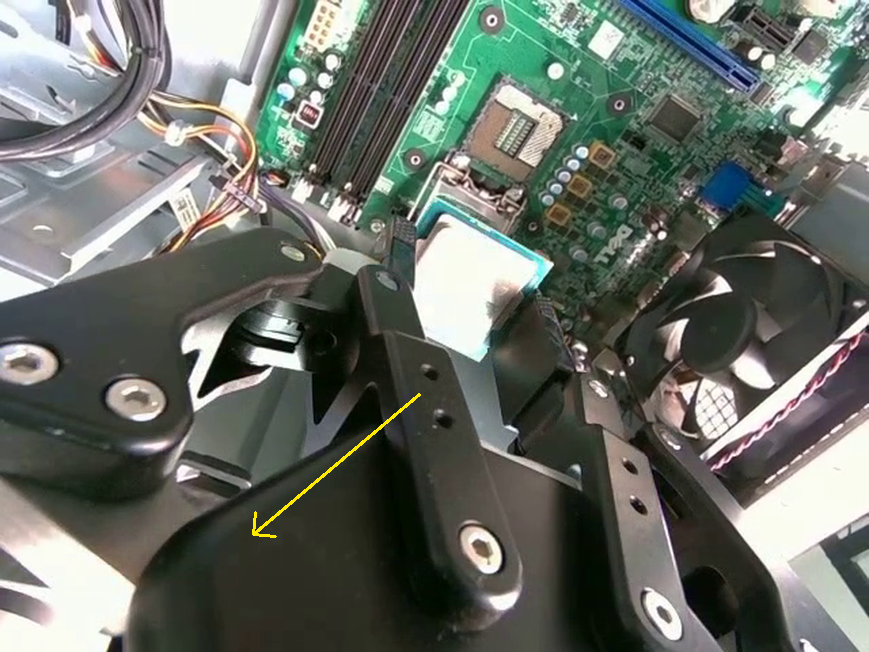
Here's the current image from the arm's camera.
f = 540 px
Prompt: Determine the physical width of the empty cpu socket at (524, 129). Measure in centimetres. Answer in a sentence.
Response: The span of the empty cpu socket at (524, 129) from edge to edge is 4.0 centimetres.

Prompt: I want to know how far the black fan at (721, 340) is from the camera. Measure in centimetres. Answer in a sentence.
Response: The z-distance from the camera to the black fan at (721, 340) is 21.6 centimetres.

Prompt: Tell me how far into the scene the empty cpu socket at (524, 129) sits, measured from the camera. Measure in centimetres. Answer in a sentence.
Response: The image puts the empty cpu socket at (524, 129) at a depth of 27.1 centimetres.

